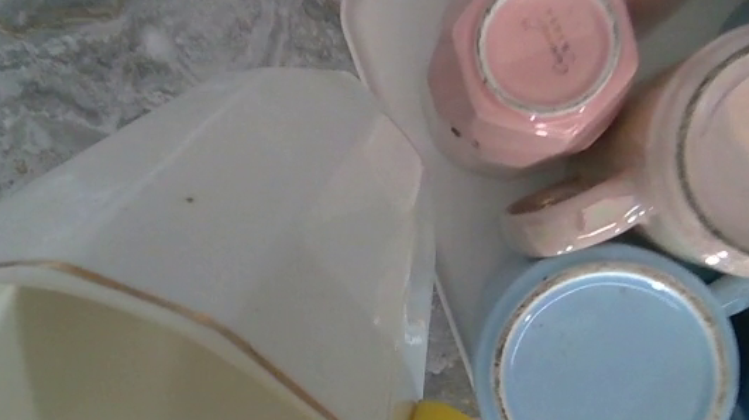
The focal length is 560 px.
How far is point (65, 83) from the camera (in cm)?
32.1
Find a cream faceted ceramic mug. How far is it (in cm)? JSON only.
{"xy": [209, 289], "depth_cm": 6.5}
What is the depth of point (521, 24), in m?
0.185
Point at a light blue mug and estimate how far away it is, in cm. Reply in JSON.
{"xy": [604, 360], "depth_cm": 21.7}
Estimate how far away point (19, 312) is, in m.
0.099
